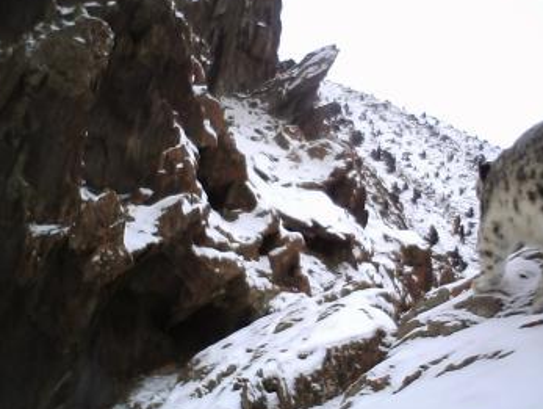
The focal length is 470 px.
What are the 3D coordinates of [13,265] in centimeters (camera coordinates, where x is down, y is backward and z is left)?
(167, -1530, 732)

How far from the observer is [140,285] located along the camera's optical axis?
17.8 metres

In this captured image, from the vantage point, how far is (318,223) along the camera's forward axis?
2537 centimetres

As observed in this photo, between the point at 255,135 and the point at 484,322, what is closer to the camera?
the point at 484,322

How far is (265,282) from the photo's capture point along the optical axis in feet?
62.6

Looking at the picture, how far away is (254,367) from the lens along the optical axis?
947 centimetres

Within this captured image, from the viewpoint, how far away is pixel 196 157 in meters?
20.2

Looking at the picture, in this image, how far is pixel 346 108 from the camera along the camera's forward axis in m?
68.8

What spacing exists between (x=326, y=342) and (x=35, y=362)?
10282 millimetres

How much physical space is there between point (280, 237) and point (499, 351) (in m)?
17.1

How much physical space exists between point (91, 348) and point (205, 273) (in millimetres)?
4084

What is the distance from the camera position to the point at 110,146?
17.8 metres

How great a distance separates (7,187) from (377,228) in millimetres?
22443

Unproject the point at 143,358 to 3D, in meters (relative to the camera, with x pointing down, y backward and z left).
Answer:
(5.11, -17.39, 4.16)

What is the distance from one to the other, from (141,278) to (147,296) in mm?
828

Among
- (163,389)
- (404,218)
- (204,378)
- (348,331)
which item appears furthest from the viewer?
(404,218)

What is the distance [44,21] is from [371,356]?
1555 cm

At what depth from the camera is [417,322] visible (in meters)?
8.41

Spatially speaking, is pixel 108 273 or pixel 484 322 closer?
pixel 484 322

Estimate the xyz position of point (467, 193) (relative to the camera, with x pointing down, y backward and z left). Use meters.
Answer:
(-1.38, -56.42, -24.95)

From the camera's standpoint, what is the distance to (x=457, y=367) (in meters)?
5.11

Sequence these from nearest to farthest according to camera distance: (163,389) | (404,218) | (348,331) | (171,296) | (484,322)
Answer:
(484,322) < (348,331) < (163,389) < (171,296) < (404,218)

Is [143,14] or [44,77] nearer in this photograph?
[44,77]
